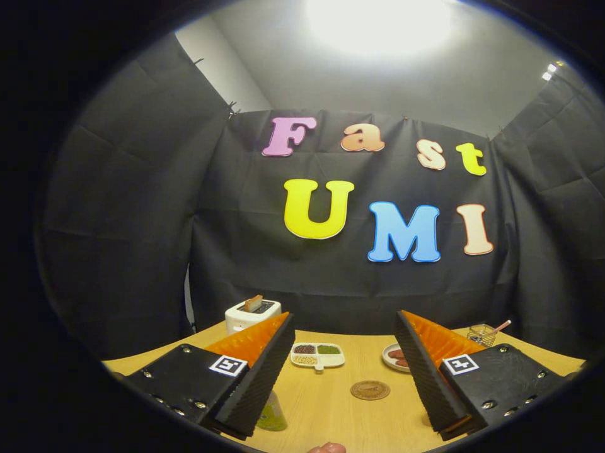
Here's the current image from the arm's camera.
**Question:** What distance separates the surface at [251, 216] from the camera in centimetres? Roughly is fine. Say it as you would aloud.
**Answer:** ninety-four centimetres

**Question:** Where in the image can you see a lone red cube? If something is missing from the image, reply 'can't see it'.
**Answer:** can't see it

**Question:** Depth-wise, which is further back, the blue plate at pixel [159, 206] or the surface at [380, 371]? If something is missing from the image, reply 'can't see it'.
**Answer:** can't see it

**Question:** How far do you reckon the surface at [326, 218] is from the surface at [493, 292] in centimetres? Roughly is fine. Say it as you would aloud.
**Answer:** ninety-six centimetres

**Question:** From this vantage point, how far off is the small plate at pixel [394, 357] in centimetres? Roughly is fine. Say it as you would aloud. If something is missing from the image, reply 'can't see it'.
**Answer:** forty-five centimetres

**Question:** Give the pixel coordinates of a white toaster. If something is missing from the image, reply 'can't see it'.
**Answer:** [251, 314]

